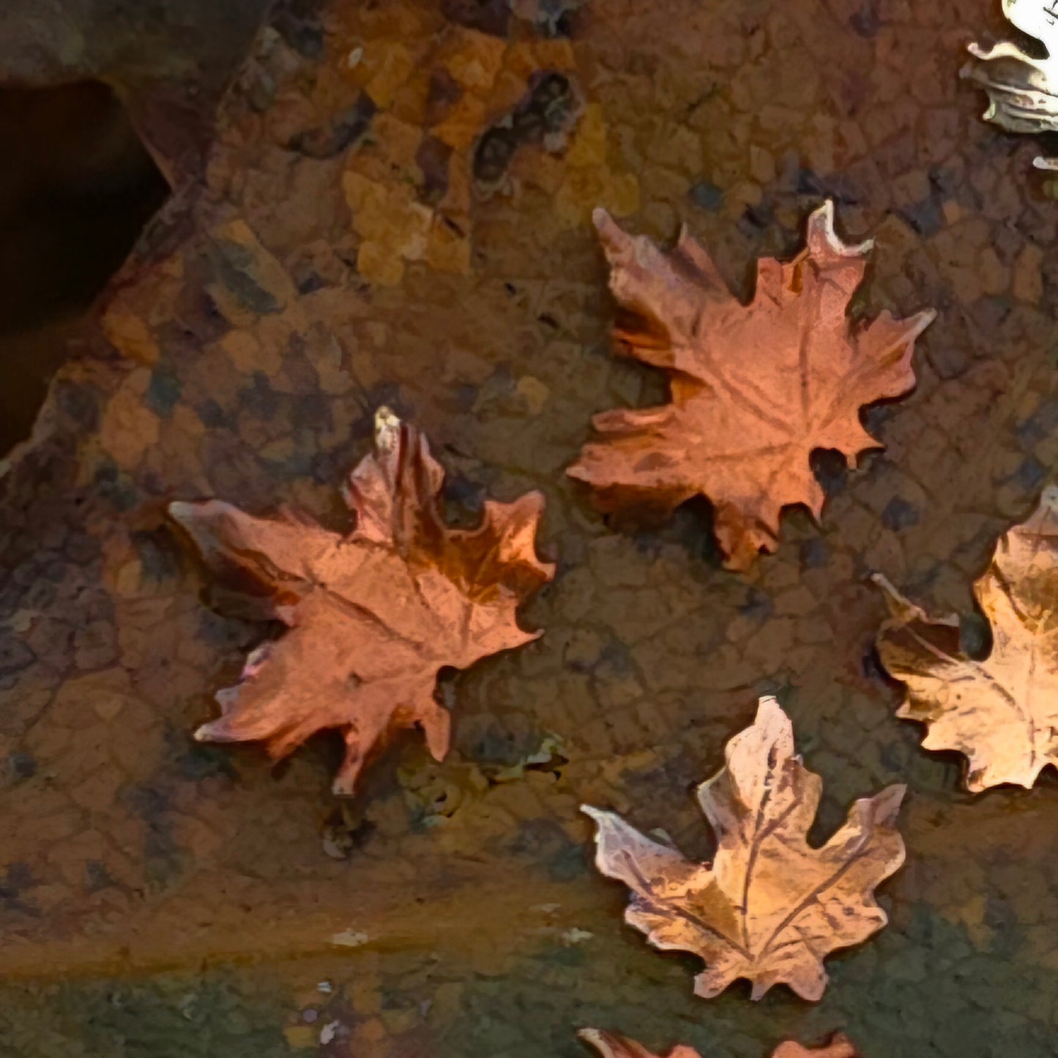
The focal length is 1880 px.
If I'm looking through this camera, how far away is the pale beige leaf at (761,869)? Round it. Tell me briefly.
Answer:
About 7 cm from the camera.
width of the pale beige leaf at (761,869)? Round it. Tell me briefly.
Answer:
About 1 cm.
